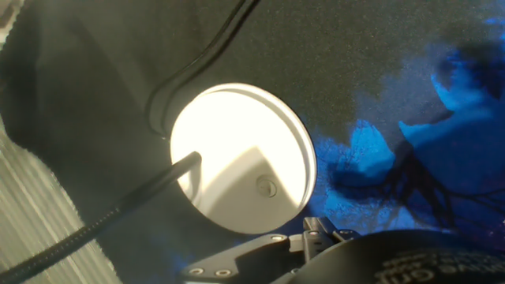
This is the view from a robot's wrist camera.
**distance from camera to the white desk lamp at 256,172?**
Approx. 30.8 centimetres

